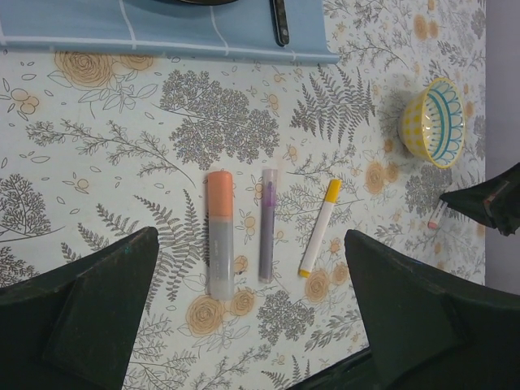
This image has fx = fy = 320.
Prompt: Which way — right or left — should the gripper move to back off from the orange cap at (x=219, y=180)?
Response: right

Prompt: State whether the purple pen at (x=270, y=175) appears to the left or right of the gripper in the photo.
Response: right

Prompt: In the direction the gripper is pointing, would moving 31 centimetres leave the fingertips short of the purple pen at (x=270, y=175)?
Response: nope

